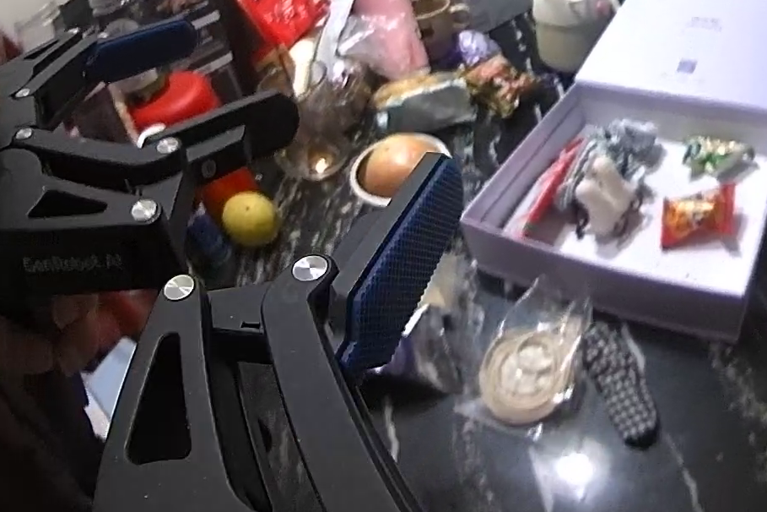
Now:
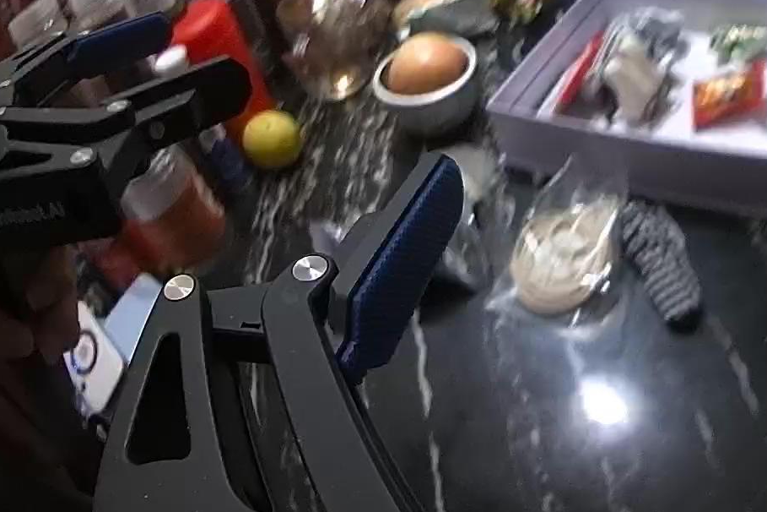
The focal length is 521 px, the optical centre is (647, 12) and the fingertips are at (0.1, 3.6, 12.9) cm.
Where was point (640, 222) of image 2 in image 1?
[603, 346]
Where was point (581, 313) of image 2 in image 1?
[544, 427]
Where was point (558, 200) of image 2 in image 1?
[525, 317]
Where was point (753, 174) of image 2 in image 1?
[716, 298]
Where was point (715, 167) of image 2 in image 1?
[680, 292]
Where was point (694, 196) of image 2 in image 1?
[656, 319]
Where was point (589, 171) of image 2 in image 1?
[556, 289]
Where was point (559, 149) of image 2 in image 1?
[527, 266]
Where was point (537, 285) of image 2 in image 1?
[504, 397]
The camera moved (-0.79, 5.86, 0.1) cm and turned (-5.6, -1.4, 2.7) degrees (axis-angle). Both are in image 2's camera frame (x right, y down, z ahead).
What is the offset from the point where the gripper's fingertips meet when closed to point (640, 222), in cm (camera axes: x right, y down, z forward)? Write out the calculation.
Same point in image 1: (603, 346)
Lens distortion: too large to triangulate
Depth by eye: about 30.6 cm
Right of the camera: about -0.4 cm
Down from the camera: about 13.1 cm
Offset = (right, down, depth) - fingertips = (-0.4, 13.1, 30.6) - (0.1, 3.6, 12.9) = (-0.5, 9.5, 17.7) cm
Between the fingers? no
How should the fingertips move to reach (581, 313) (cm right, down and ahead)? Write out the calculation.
Same point in image 1: (544, 427)
Lens distortion: too large to triangulate
Depth by eye: about 27.7 cm
Right of the camera: about -4.0 cm
Down from the camera: about 18.3 cm
Offset = (right, down, depth) - fingertips = (-4.0, 18.3, 27.7) - (0.1, 3.6, 12.9) = (-4.1, 14.7, 14.8) cm
Between the fingers? no
